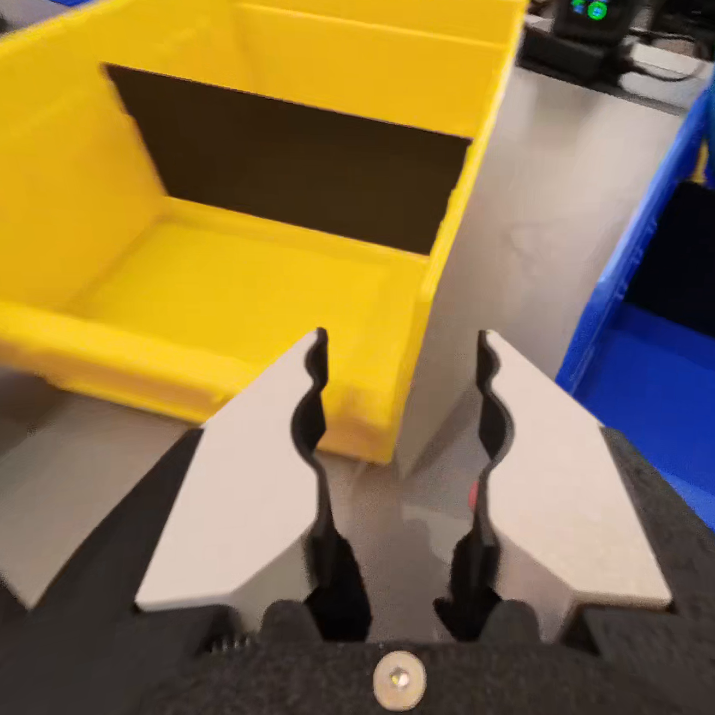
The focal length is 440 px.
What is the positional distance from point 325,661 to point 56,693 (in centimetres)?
3.2

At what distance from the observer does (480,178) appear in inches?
13.35

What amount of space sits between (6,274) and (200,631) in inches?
8.88

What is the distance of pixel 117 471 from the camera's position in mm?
197

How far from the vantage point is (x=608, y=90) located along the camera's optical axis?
0.441 meters

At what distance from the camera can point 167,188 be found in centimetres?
29.8

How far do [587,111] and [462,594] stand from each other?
0.453 meters

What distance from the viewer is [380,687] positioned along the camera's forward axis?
0.048 meters

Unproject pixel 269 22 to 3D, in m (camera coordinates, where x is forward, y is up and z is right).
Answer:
(0.326, 0.231, -0.057)

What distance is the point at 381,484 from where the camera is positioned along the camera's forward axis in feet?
0.612

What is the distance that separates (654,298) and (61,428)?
1.004 feet

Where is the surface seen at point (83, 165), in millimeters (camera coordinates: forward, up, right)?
(250, 98, -137)

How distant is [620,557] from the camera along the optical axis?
61 millimetres

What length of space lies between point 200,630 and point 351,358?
0.172 meters

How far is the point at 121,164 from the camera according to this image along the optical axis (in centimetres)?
27.0

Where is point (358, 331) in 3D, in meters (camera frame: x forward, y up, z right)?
(0.237, 0.013, 0.003)

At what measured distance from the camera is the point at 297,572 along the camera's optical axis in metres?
0.070

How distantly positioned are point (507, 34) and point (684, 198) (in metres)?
0.160
